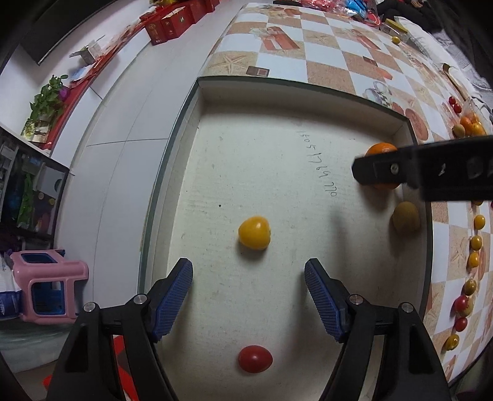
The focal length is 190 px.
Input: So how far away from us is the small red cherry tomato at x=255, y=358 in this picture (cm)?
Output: roughly 9.9 cm
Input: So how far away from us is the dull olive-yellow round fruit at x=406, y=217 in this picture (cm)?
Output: roughly 11.4 cm
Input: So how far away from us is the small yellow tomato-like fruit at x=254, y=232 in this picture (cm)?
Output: roughly 11.8 cm
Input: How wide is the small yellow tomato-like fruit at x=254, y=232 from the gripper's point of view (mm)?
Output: roughly 21 mm
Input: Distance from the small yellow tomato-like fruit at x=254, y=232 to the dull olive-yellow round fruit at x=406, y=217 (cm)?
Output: roughly 12.4 cm
